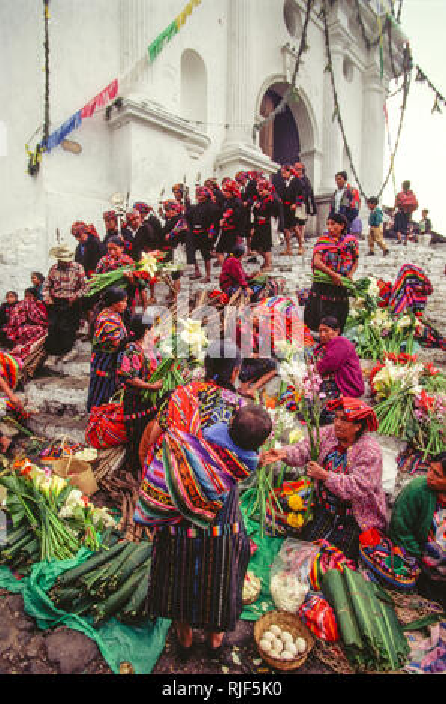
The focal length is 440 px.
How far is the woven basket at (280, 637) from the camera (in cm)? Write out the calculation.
Opposite edges: (283, 611), (283, 671)
True size ≈ 30.2 cm
Apparent size = 671 - 611 = 60 px
Distance = focal length × true size / apparent size = 440 × 30.2 / 60 = 221.5 cm
